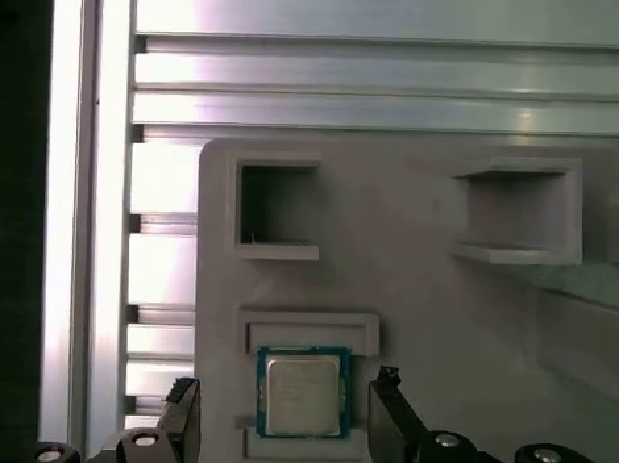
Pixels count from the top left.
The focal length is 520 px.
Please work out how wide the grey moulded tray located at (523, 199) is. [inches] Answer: 1.8 in
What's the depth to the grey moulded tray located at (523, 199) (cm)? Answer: 21.2 cm
